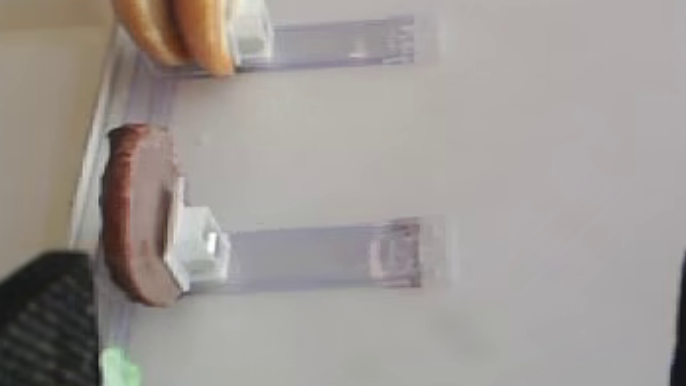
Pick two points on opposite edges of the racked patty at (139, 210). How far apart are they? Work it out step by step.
Physical size ≈ 8.1 cm
Edge pixels: (137, 124), (143, 301)
Apparent size = √((143 - 137)² + (301 - 124)²) = 177 px
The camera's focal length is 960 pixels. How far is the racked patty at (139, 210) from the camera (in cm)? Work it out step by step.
Distance from the camera = focal length · physical size / apparent size = 960 · 8.1 / 177 = 43.9 cm
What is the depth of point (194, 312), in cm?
48.8
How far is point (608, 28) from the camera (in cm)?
57.2
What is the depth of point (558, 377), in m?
0.45
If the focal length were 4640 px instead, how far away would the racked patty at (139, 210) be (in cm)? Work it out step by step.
Distance from the camera = focal length · physical size / apparent size = 4640 · 8.1 / 177 = 212.3 cm
